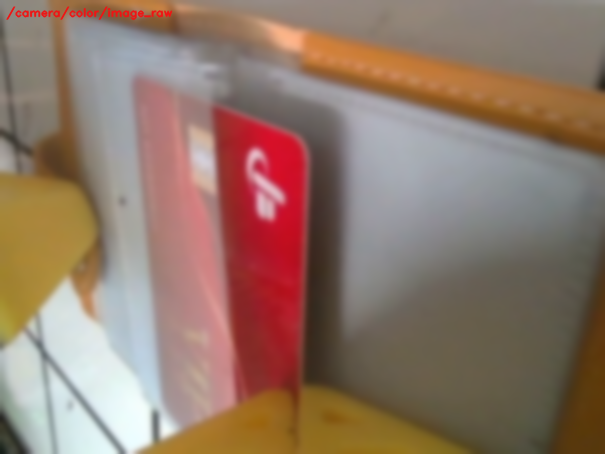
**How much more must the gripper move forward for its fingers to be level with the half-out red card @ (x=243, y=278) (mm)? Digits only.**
13

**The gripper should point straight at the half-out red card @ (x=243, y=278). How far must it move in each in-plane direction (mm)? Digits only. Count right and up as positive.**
-9, +20

